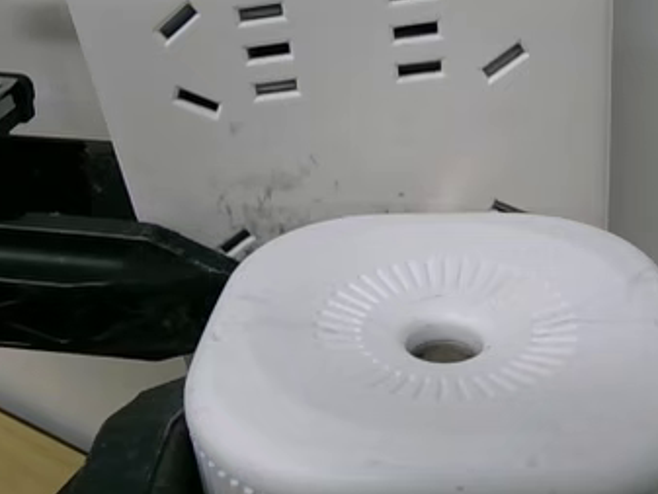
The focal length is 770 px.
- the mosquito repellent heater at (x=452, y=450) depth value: 6.6 centimetres.
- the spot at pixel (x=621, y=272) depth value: 9.3 centimetres.
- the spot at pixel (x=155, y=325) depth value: 13.4 centimetres.
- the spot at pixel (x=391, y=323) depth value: 8.7 centimetres.
